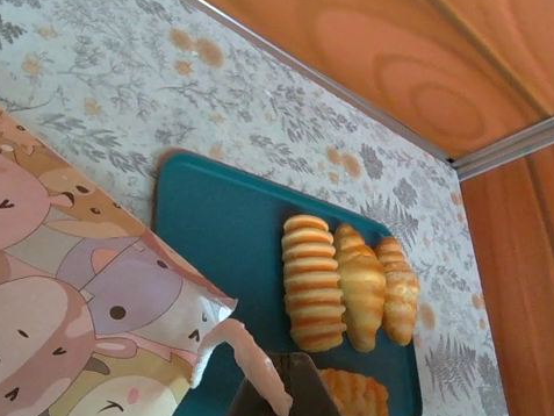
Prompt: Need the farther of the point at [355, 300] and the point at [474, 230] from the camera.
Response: point at [474, 230]

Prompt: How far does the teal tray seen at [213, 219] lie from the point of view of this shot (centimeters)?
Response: 45.9

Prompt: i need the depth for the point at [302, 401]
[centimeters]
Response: 6.9

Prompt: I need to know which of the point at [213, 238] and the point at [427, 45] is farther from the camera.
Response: point at [427, 45]

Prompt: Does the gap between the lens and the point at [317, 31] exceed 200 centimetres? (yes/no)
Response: no

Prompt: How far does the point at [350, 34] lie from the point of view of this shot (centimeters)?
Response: 67.7

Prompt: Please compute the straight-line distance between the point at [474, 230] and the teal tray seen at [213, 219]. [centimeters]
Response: 66.3

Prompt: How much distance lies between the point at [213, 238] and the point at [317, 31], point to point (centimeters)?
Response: 38.1

